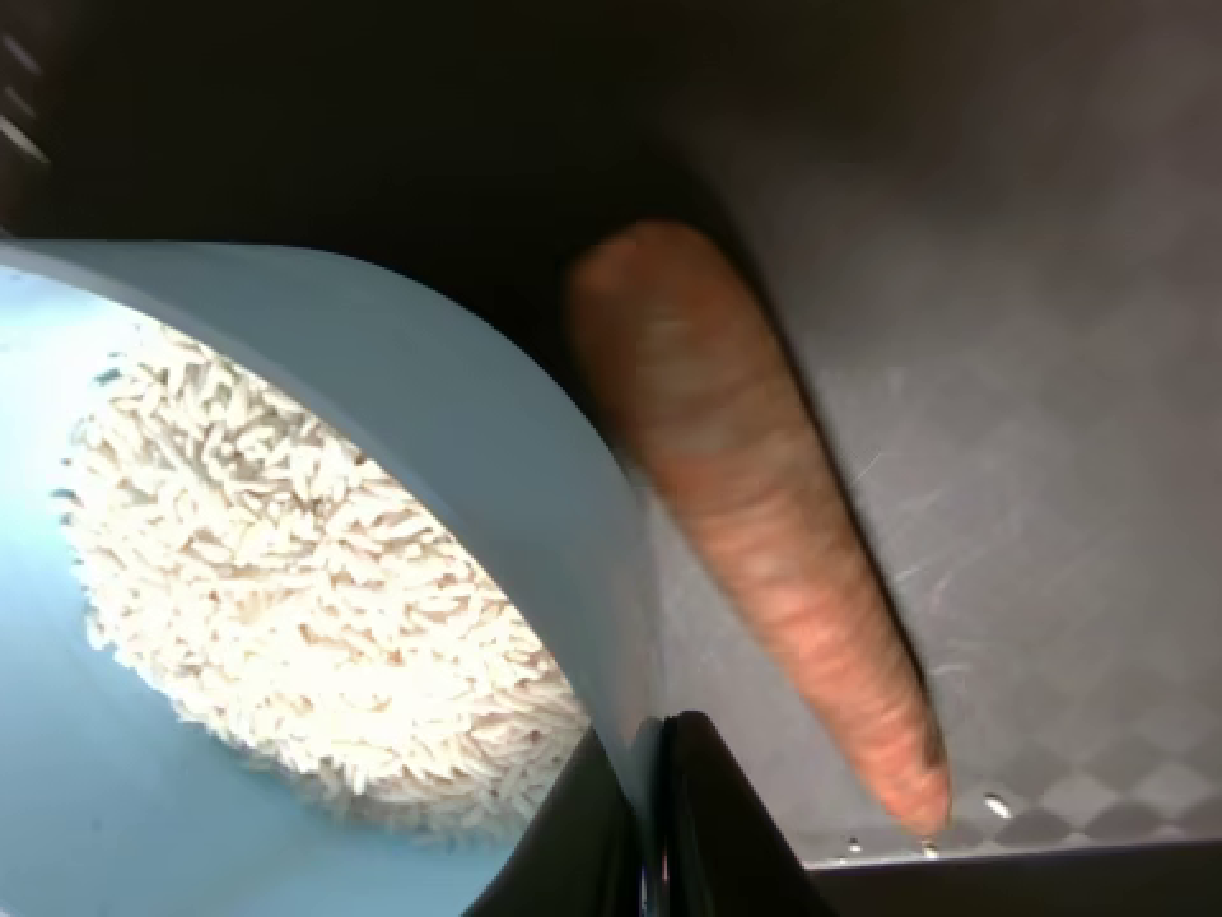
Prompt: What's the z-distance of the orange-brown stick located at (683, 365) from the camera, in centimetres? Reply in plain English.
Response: The camera sees the orange-brown stick located at (683, 365) at a depth of 11.0 centimetres.

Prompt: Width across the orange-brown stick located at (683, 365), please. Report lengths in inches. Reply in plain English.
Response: The real-world width of the orange-brown stick located at (683, 365) is close to 0.9 inches.

